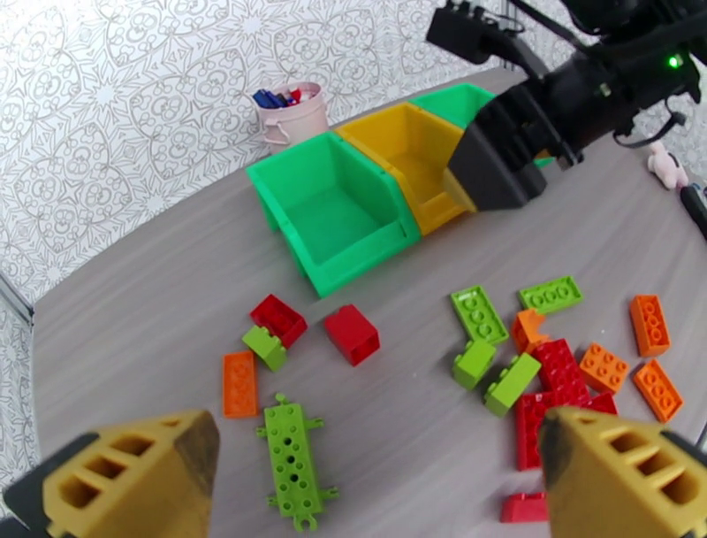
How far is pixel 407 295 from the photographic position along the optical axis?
370mm

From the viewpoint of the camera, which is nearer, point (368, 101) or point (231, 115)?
point (231, 115)

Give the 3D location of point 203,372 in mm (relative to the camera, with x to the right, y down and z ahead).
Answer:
(-168, 116, 330)

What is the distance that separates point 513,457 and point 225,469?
9.67 inches

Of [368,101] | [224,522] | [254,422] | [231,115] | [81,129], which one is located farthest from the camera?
[368,101]

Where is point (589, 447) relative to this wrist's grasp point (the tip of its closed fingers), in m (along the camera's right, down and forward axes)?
(0.048, -0.004, -0.025)

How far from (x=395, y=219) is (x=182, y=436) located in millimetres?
335

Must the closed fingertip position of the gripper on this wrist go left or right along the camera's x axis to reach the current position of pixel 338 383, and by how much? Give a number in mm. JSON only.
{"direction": "left", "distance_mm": 31}

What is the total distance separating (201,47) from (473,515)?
0.634m

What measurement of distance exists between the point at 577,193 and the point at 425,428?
1.212 ft

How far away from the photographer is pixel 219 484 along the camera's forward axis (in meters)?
0.253

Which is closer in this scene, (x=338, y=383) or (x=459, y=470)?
(x=459, y=470)

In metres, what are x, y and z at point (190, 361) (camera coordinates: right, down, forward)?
(-0.188, 0.108, 0.340)

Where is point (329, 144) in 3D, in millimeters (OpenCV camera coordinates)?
(-51, -141, 447)

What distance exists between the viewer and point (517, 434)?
0.262 metres

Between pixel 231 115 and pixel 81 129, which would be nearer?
pixel 81 129

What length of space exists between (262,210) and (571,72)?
0.408 m

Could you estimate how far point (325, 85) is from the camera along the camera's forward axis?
59.2 cm

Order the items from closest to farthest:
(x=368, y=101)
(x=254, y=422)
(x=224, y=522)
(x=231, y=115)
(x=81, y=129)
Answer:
(x=224, y=522) → (x=254, y=422) → (x=81, y=129) → (x=231, y=115) → (x=368, y=101)

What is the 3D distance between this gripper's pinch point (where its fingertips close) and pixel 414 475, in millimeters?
207

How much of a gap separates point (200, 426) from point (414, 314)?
0.938ft

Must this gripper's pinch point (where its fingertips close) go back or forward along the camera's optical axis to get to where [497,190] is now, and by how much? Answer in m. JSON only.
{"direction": "forward", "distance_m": 0.125}

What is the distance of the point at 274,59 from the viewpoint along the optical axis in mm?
508

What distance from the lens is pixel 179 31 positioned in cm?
38.9

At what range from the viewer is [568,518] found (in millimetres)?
64

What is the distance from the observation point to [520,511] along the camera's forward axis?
197 mm

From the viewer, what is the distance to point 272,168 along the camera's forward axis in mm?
426
